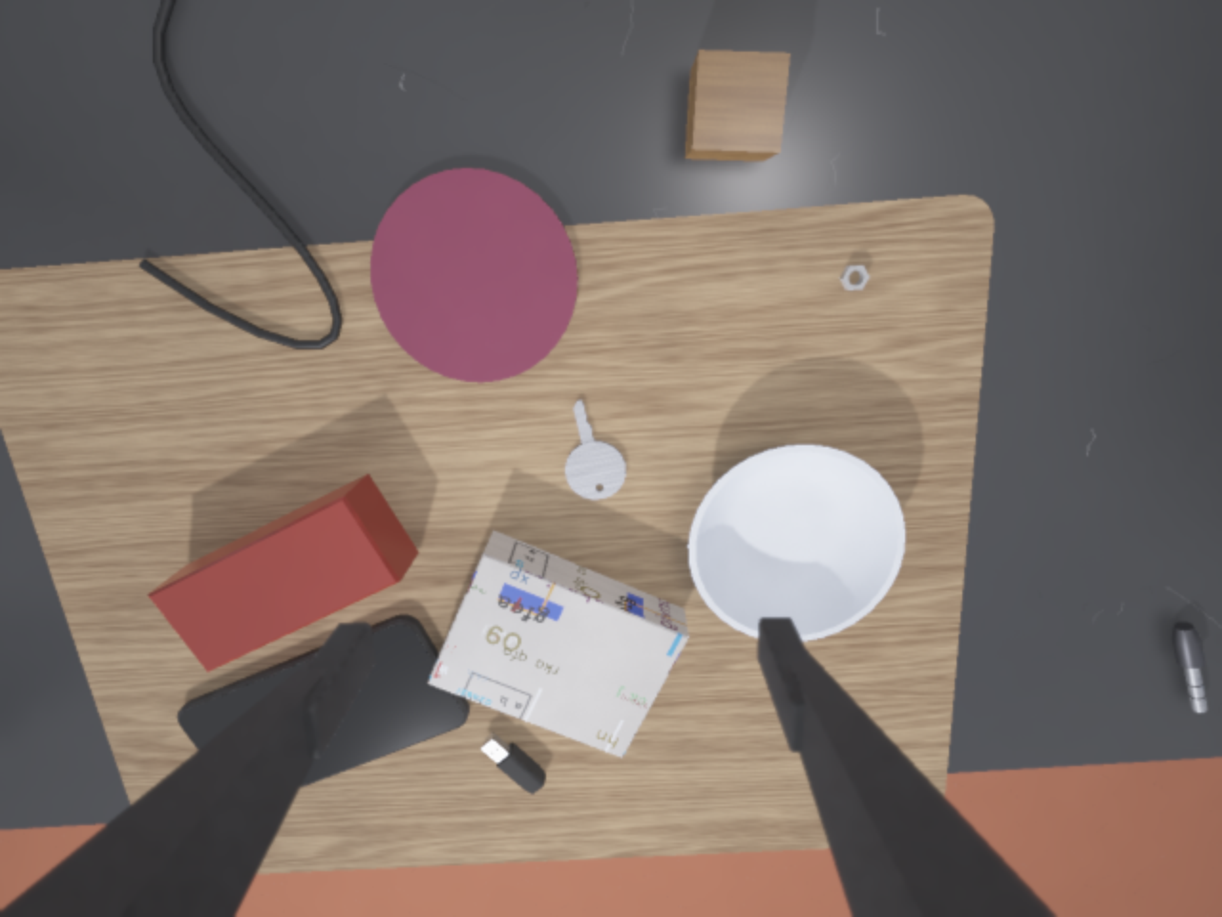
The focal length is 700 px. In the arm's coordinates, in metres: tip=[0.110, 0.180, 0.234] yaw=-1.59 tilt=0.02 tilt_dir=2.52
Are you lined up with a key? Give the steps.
Key: at (594, 463)
Going straight down, the gripper lands at: (598, 406)
Error right in the picture ≈ -0.002 m
Error up in the picture ≈ -0.026 m
Picture right, in the arm's axes = (cos(yaw), sin(yaw)) = (cos(-1.59), sin(-1.59)) = (-0.019, -1.000)
Picture up, in the arm's axes = (-sin(yaw), cos(yaw)) = (1.000, -0.019)
Move = error right · picture right + error up · picture up = -0.002 · (-0.019, -1.000) + (-0.026) · (1.000, -0.019) = (-0.026, 0.002) m
Goal = tip + move = (0.110, 0.180) + (-0.026, 0.002) = (0.084, 0.182) m
Length of the move = √((-0.026)² + 0.002²) = 0.026 m
Lined up (within 0.02 m)? 0.026 ≥ 0.02, so no
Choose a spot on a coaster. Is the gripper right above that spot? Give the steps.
Coaster: at (474, 276)
Going straight down, the gripper lands at: (598, 406)
Error right in the picture ≈ -0.050 m
Error up in the picture ≈ 0.058 m
Picture right, in the arm's axes = (cos(yaw), sin(yaw)) = (cos(-1.59), sin(-1.59)) = (-0.019, -1.000)
Picture up, in the arm's axes = (-sin(yaw), cos(yaw)) = (1.000, -0.019)
Move = error right · picture right + error up · picture up = -0.050 · (-0.019, -1.000) + 0.058 · (1.000, -0.019) = (0.059, 0.049) m
Goal = tip + move = (0.110, 0.180) + (0.059, 0.049) = (0.169, 0.229) m
Length of the move = √(0.059² + 0.049²) = 0.077 m
Lined up (within 0.02 m)? 0.077 ≥ 0.02, so no
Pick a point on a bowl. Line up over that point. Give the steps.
Bowl: at (797, 541)
Going straight down, the gripper lands at: (598, 406)
Error right in the picture ≈ 0.092 m
Error up in the picture ≈ -0.065 m
Picture right, in the arm's axes = (cos(yaw), sin(yaw)) = (cos(-1.59), sin(-1.59)) = (-0.019, -1.000)
Picture up, in the arm's axes = (-sin(yaw), cos(yaw)) = (1.000, -0.019)
Move = error right · picture right + error up · picture up = 0.092 · (-0.019, -1.000) + (-0.065) · (1.000, -0.019) = (-0.067, -0.091) m
Goal = tip + move = (0.110, 0.180) + (-0.067, -0.091) = (0.043, 0.089) m
Length of the move = √((-0.067)² + (-0.091)²) = 0.113 m
Lined up to begin with (within 0.02 m)? 0.113 ≥ 0.02, so no
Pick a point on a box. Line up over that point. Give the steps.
Box: at (560, 646)
Going straight down, the gripper lands at: (598, 406)
Error right in the picture ≈ -0.019 m
Error up in the picture ≈ -0.106 m
Picture right, in the arm's axes = (cos(yaw), sin(yaw)) = (cos(-1.59), sin(-1.59)) = (-0.019, -1.000)
Picture up, in the arm's axes = (-sin(yaw), cos(yaw)) = (1.000, -0.019)
Move = error right · picture right + error up · picture up = -0.019 · (-0.019, -1.000) + (-0.106) · (1.000, -0.019) = (-0.106, 0.021) m
Goal = tip + move = (0.110, 0.180) + (-0.106, 0.021) = (0.004, 0.201) m
Length of the move = √((-0.106)² + 0.021²) = 0.108 m
Lined up to begin with (within 0.02 m)? 0.108 ≥ 0.02, so no
